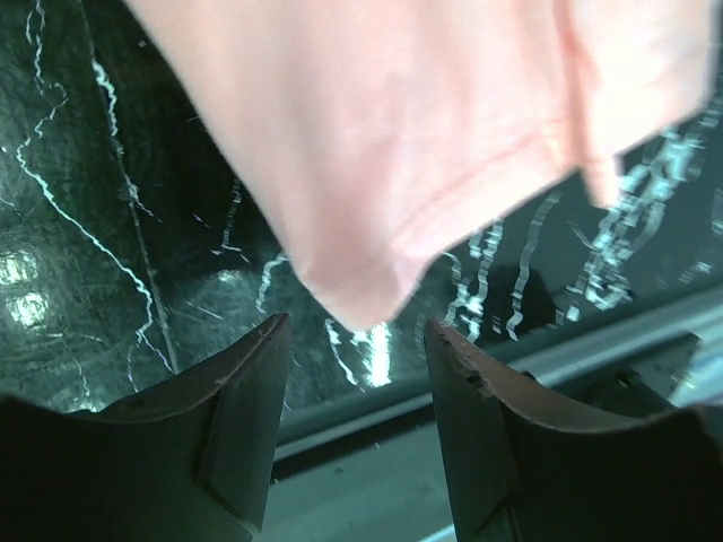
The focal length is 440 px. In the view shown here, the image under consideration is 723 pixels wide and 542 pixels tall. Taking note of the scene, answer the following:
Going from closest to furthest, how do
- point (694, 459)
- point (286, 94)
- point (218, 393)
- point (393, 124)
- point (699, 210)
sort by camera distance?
point (694, 459) < point (218, 393) < point (286, 94) < point (393, 124) < point (699, 210)

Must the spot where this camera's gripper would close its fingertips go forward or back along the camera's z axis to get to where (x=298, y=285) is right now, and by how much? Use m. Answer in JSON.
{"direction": "forward", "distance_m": 0.028}

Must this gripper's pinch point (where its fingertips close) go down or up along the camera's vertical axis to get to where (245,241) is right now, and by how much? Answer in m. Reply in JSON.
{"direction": "up", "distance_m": 0.032}

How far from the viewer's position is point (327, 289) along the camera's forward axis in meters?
0.173

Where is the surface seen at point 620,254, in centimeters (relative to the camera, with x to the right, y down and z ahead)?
(15.5, -1.2, 26.3)

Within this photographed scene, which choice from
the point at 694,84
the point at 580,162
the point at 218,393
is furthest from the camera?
the point at 694,84

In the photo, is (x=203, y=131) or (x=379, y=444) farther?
(x=379, y=444)

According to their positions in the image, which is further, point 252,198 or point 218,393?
point 252,198

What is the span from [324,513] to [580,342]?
19.6 centimetres

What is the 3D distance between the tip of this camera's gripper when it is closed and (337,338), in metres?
0.051

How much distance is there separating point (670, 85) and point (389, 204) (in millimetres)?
153

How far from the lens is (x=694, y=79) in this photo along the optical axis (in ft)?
0.692

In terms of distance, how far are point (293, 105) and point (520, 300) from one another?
16.5 centimetres

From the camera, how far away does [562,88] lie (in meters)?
0.179

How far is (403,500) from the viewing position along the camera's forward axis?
28.0 cm

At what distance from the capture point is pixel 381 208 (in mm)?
171

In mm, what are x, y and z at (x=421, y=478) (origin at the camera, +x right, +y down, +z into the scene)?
(37, 129, 277)

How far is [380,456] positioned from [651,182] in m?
0.217

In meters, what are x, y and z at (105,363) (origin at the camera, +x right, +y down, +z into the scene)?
(-0.093, 0.032, 0.157)

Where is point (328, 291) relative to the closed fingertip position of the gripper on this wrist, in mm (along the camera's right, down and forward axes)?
(-12, -13, 25)

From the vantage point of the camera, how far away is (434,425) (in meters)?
0.260

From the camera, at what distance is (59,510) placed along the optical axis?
4.4 centimetres

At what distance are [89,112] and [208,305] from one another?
0.241 feet

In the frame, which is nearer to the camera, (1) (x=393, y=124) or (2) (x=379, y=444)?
(1) (x=393, y=124)

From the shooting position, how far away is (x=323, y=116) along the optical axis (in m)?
0.144

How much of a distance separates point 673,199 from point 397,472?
233mm

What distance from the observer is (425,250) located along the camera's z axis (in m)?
0.188
